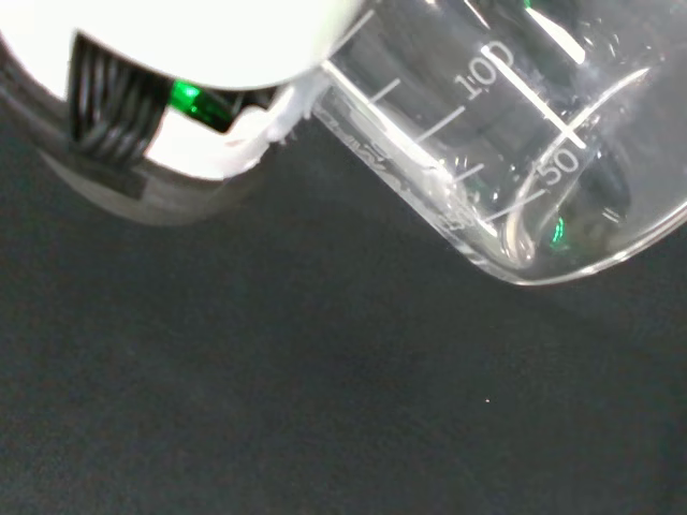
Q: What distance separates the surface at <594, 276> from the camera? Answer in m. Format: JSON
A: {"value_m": 0.263}
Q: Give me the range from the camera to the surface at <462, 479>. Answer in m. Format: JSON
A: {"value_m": 0.240}
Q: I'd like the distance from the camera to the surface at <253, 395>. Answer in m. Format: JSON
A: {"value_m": 0.230}
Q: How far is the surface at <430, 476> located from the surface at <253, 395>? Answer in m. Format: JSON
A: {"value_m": 0.070}
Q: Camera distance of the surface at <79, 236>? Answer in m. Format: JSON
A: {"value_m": 0.226}
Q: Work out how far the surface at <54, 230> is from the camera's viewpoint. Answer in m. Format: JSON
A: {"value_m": 0.224}
